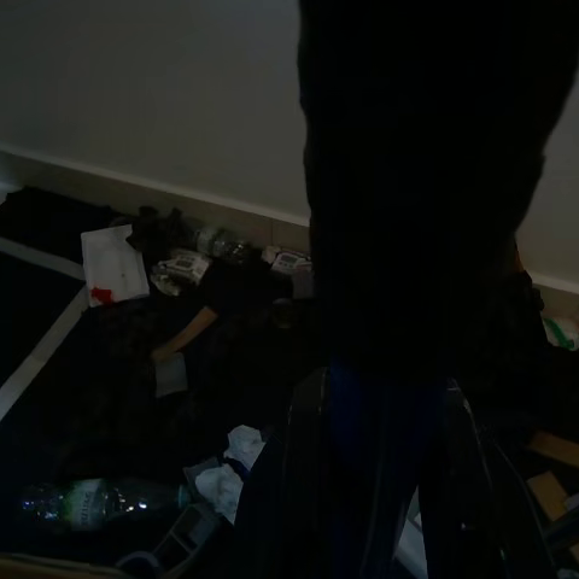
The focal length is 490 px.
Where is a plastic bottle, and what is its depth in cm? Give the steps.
Location: (81, 506)
Endpoints: (22, 510), (189, 496)
Span in pixels = √((189 - 22)² + (510 - 496)²) = 168 px
Actual span ≈ 20.2 cm
Depth = focal length × actual span / span in pixels = 490 × 20.2 / 168 = 58.9 cm
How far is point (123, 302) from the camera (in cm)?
83.4
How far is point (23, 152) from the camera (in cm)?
95.6
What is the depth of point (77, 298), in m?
0.846
